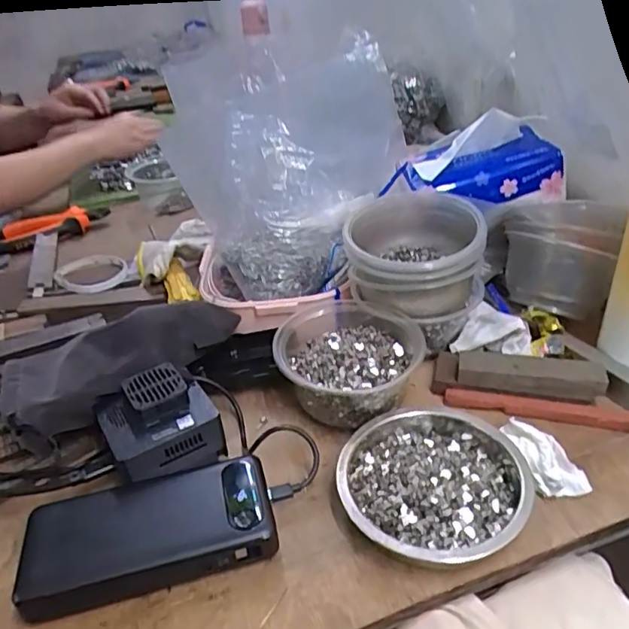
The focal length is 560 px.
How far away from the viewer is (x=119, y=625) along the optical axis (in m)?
0.331

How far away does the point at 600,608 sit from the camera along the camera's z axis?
35.7cm

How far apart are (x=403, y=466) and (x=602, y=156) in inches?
13.23

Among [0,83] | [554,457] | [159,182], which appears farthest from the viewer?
[0,83]

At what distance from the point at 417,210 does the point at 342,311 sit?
121mm

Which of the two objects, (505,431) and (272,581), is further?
(505,431)

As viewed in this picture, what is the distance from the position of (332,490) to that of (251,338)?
0.555ft

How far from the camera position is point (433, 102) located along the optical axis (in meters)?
0.721

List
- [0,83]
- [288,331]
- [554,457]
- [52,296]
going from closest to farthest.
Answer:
[554,457] < [288,331] < [52,296] < [0,83]

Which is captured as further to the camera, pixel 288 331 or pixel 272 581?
pixel 288 331

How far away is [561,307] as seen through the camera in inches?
20.15

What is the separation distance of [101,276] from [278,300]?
0.265 m

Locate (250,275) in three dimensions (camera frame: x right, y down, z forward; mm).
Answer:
(-60, -37, 533)

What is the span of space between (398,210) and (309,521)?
11.16 inches

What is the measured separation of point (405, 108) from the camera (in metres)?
0.704

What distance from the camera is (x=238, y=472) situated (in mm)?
390

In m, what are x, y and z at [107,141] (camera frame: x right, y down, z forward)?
(-0.359, -0.299, 0.979)

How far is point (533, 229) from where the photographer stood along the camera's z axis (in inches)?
19.55

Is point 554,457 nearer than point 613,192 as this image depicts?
Yes

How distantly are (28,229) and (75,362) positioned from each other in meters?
0.439

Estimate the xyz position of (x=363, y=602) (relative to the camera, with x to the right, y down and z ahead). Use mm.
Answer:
(29, 171, 335)

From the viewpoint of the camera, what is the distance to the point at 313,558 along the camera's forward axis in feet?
1.178

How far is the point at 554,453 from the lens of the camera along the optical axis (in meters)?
0.393
